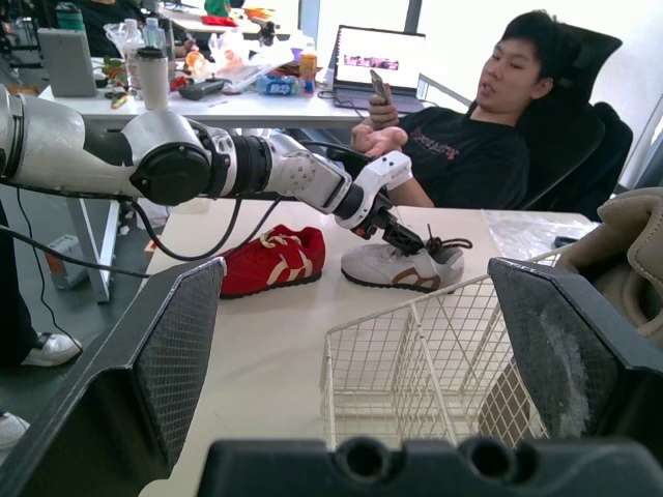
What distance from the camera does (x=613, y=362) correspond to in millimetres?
60

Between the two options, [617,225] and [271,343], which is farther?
[271,343]

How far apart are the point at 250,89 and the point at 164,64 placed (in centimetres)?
38.0

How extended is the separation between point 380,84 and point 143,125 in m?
0.755

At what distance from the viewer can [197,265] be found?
90 mm

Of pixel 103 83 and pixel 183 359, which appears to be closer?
pixel 183 359

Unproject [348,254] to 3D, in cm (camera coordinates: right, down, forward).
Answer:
(2.4, 0.7, 56.7)

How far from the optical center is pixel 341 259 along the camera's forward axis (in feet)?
1.865

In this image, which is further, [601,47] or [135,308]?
[601,47]

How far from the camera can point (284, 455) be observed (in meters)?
0.045

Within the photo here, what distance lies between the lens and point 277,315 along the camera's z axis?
0.497m

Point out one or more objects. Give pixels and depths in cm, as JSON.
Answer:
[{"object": "person", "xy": [466, 135], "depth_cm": 99.7}]

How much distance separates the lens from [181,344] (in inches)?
2.99

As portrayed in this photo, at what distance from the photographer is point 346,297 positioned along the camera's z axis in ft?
1.750

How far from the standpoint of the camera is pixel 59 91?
1.125m

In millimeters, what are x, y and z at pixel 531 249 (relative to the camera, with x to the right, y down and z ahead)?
(338, 0, 676)

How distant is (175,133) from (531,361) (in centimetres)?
33.9

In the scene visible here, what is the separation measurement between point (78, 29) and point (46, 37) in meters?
0.115
